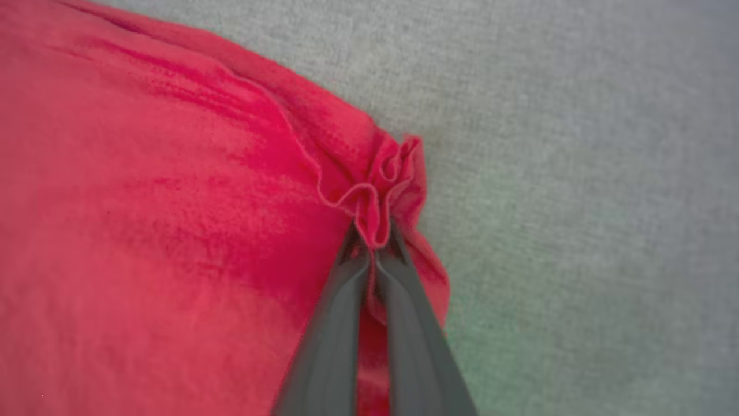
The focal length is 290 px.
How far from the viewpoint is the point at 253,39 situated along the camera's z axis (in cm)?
9.3

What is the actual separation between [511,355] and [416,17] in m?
0.114

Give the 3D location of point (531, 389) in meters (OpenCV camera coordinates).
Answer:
(0.057, 0.063, 0.094)

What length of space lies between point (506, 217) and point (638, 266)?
5.3 cm

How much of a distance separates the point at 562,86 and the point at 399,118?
0.174 feet

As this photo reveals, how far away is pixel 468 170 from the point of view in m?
0.088

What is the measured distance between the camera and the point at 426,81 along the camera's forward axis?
0.287 feet

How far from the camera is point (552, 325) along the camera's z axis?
9.3 cm

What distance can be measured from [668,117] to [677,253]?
0.048 metres

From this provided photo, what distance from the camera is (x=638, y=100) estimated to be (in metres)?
0.090

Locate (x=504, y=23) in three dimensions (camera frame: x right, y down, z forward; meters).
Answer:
(0.043, -0.057, 0.086)

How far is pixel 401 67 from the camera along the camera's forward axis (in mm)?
88

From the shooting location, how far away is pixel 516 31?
0.284 feet

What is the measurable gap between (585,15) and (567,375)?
122mm

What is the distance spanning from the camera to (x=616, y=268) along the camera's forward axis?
0.303ft

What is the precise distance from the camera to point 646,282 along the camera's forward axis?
94 millimetres

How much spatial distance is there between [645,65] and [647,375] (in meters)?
0.111

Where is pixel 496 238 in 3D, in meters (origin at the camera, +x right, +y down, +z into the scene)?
(0.041, 0.011, 0.089)
